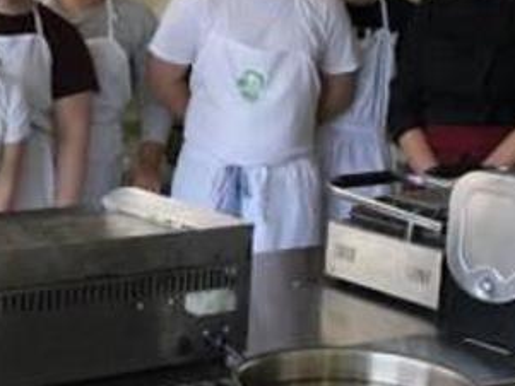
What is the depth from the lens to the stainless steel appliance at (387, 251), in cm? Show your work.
Opposite edges: (387, 174), (387, 297)
Physical span across the line of sight ~ 17.5 cm
Apparent span = 297 - 174 = 123 px
Focal length ~ 1300 px
Depth = focal length * physical span / apparent span = 1300 * 17.5 / 123 = 185.0 cm
